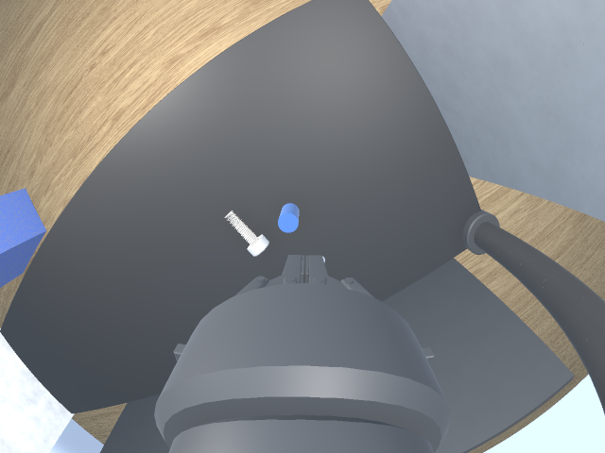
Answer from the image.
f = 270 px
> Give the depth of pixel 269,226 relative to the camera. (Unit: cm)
48.2 cm
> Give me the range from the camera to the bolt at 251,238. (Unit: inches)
18.2 in
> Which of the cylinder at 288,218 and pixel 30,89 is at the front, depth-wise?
the cylinder at 288,218
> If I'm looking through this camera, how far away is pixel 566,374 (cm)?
29.6 cm
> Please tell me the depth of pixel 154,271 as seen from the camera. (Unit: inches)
20.2 in
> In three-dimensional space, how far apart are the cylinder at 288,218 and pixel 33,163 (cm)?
199.0 cm
